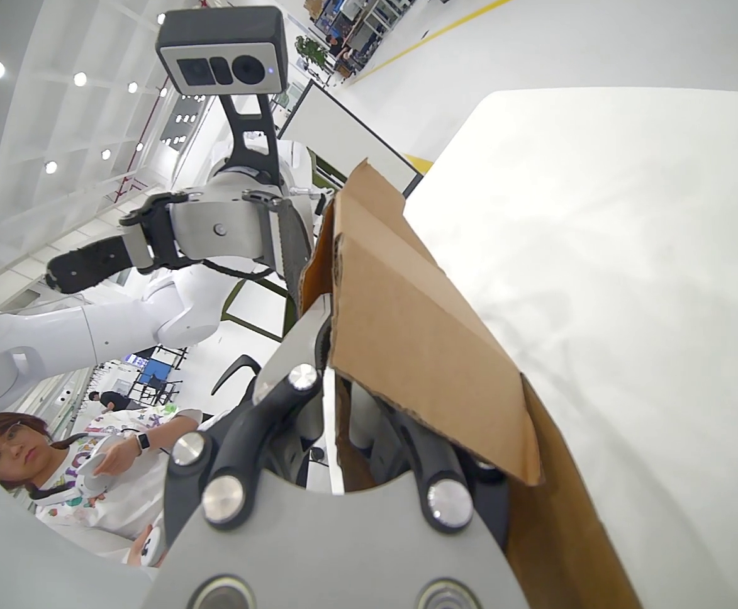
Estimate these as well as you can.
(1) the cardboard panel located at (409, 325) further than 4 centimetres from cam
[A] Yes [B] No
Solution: A
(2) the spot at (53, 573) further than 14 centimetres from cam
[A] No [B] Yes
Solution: B
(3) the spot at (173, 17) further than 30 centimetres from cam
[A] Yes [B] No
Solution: B
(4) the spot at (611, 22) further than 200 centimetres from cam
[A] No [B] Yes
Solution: A
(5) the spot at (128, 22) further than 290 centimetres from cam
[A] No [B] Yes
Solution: B
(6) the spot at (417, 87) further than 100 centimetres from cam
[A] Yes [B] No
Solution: A
